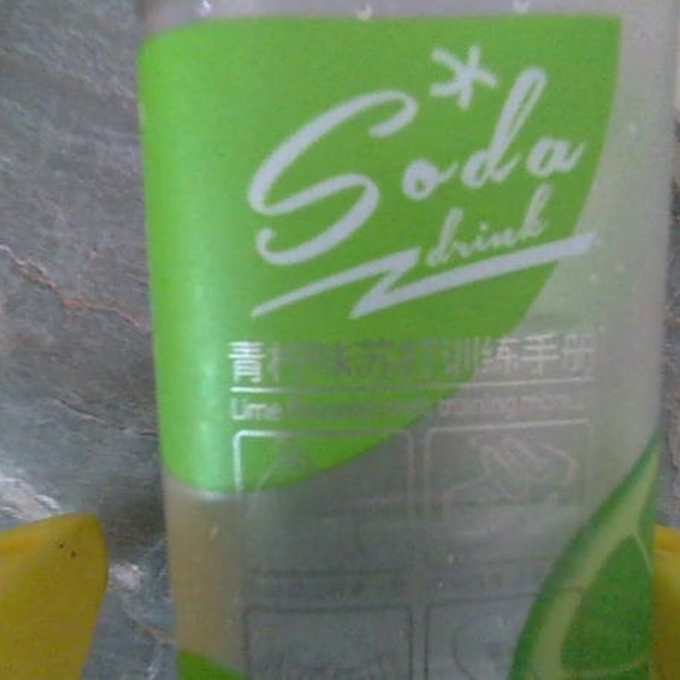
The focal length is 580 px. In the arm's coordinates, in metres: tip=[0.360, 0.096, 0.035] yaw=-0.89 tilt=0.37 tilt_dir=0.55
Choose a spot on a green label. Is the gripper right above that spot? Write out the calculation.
Green label: at (368, 187)
Where the gripper would land: (341, 541)
Error right in the picture ≈ 0.000 m
Error up in the picture ≈ 0.051 m
Picture right, in the arm's axes = (cos(yaw), sin(yaw)) = (cos(-0.89), sin(-0.89)) = (0.629, -0.777)
Picture up, in the arm's axes = (-sin(yaw), cos(yaw)) = (0.777, 0.629)
Move = error right × picture right + error up × picture up = 0.000 × (0.629, -0.777) + 0.051 × (0.777, 0.629) = (0.040, 0.032) m
Goal = tip + move = (0.360, 0.096) + (0.040, 0.032) = (0.400, 0.128) m
Length of the move = √(0.040² + 0.032²) = 0.051 m
Lined up (within 0.02 m)? 0.051 ≥ 0.02, so no
